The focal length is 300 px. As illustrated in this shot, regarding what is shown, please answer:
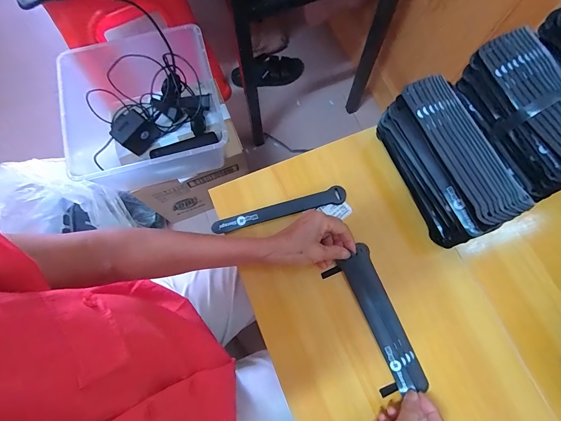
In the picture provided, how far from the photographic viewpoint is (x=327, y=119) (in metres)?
1.133

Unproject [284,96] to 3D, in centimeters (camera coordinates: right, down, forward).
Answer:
(1.4, -41.9, 111.1)

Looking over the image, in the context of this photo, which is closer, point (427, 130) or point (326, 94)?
point (427, 130)

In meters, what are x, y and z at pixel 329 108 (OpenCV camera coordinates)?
(0.180, -0.377, 1.124)

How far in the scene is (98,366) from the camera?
0.221 m

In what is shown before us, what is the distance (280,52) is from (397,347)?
113.4cm

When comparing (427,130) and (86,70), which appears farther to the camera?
(86,70)

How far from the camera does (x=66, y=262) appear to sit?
314mm

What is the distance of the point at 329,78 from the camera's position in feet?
3.716

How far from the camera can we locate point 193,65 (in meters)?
0.689

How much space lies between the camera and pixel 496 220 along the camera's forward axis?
1.136 feet

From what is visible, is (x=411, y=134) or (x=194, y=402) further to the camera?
(x=411, y=134)

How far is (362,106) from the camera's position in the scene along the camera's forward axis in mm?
1111

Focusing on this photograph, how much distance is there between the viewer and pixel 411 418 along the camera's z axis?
13.57 inches

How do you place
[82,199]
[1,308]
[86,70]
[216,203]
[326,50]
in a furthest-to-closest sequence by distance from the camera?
1. [326,50]
2. [82,199]
3. [86,70]
4. [216,203]
5. [1,308]

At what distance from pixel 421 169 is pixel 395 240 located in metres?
0.143

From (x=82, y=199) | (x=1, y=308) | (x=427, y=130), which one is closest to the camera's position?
(x=1, y=308)

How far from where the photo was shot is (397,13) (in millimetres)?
750

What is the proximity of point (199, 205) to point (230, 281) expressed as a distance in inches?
17.73

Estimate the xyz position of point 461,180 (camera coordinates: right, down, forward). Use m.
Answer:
(0.220, -0.037, 0.369)

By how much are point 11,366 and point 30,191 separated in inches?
32.29

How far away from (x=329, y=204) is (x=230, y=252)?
0.168 metres

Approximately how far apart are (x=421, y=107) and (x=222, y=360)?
0.427 metres
